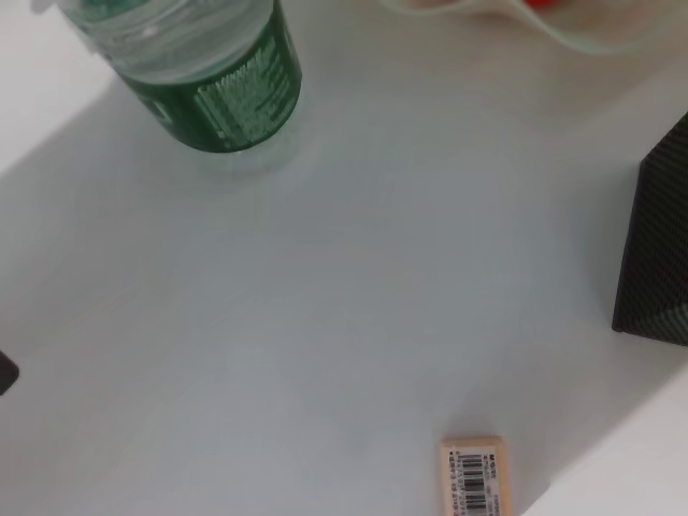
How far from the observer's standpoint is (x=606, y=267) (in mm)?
253

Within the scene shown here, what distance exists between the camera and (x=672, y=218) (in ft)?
0.684

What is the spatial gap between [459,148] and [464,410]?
0.347 ft

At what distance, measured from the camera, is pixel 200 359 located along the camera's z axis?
0.841 ft

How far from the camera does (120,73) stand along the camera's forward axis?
0.201 meters

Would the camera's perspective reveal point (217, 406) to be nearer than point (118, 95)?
Yes

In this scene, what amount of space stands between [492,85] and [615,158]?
0.192ft

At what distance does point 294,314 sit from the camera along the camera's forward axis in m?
0.258

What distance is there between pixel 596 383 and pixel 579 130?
0.102m

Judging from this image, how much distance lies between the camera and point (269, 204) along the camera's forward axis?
0.890 feet

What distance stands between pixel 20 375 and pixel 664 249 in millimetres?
241

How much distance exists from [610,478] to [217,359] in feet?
0.496

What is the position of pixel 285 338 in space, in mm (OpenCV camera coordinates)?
(-26, 31, 256)

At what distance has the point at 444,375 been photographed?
0.247 metres

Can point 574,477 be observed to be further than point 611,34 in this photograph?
No

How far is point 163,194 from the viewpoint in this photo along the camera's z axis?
276mm

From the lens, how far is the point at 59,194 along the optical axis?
0.280 m

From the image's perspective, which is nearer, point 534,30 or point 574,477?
point 574,477

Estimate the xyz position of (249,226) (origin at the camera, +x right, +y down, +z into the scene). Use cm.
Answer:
(-4.2, -1.4, 26.9)

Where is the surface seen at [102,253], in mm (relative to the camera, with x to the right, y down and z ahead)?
(-103, -3, 271)

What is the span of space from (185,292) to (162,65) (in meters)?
0.102
